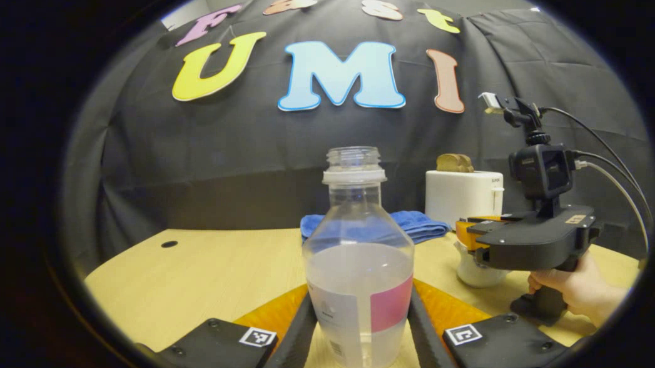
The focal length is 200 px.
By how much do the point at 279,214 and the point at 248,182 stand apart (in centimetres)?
13.8

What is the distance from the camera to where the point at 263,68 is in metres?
0.514

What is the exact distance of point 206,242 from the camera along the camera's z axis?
0.473 metres

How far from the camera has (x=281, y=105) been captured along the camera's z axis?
0.517m

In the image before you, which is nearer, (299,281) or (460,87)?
(299,281)

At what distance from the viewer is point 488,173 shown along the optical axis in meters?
0.377

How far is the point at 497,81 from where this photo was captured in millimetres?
459

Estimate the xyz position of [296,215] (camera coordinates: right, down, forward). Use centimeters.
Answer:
(-9.1, 10.2, 55.9)

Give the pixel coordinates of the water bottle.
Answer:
(358, 266)

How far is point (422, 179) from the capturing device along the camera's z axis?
21.18 inches

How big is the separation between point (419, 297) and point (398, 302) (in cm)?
2.3

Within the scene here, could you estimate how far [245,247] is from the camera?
44.6 centimetres

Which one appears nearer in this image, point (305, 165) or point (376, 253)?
point (376, 253)

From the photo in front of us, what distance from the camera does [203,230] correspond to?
0.571 meters

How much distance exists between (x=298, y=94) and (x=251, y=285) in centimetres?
53.6

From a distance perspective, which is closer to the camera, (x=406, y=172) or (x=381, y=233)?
(x=381, y=233)

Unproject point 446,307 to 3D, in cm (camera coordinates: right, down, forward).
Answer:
(6.2, 7.6, 7.3)

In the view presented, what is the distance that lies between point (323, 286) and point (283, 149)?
1.612 feet
